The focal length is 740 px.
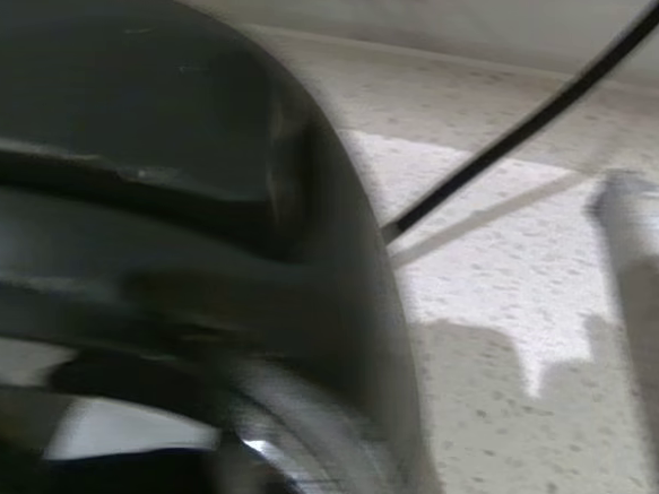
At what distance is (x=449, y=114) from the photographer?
328mm

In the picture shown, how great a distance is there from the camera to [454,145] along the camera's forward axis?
1.087 feet

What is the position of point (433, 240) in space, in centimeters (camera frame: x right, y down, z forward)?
(4.6, -0.3, 31.6)

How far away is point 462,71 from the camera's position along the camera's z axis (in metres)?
0.321

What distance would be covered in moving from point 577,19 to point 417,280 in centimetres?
12.2

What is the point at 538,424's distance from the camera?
0.270 meters

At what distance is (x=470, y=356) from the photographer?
287 millimetres

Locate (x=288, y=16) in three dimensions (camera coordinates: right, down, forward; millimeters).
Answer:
(-17, -100, 320)

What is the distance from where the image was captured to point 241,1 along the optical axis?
0.320m

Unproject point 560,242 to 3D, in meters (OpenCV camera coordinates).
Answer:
(0.100, -0.002, 0.312)

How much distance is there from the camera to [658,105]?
0.305 meters

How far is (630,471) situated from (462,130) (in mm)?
159

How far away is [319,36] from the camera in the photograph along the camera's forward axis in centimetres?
32.5

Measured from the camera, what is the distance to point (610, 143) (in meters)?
0.318
